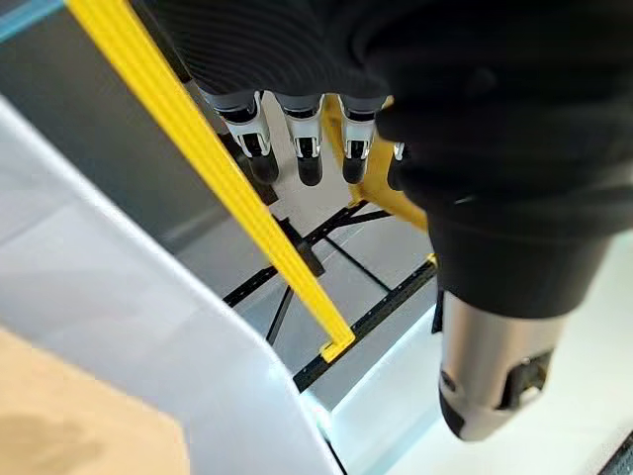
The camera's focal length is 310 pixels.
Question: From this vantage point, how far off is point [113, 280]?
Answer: 227 millimetres

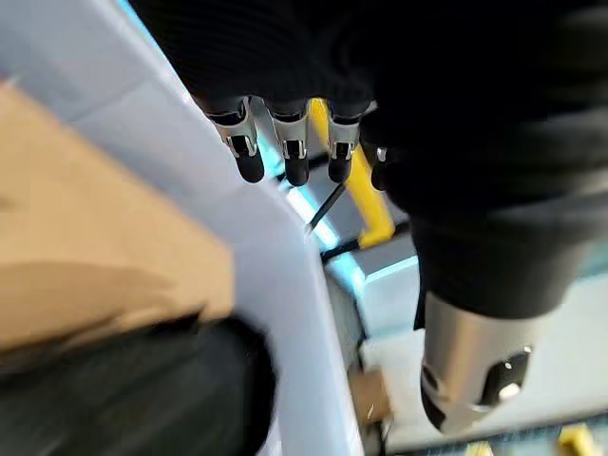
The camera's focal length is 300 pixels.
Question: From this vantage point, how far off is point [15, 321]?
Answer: 147 millimetres

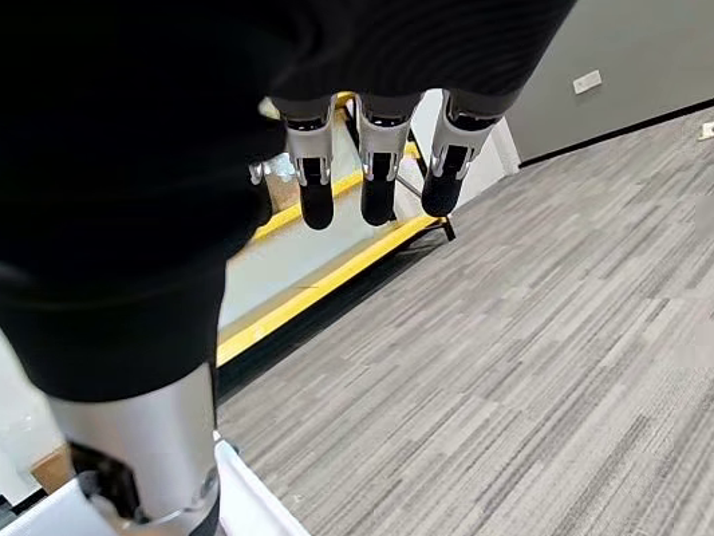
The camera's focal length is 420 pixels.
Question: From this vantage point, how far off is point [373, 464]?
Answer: 860 millimetres

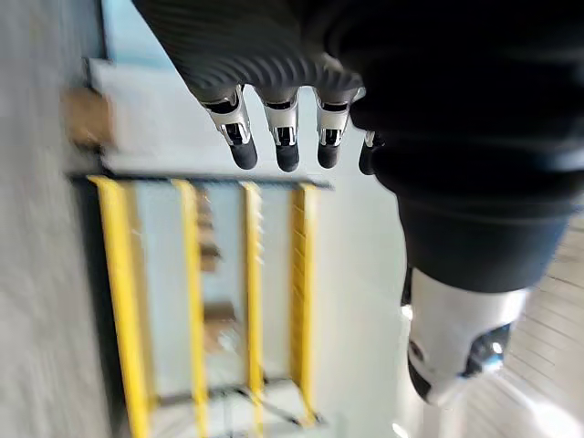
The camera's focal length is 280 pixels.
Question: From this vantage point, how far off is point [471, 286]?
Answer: 75 millimetres

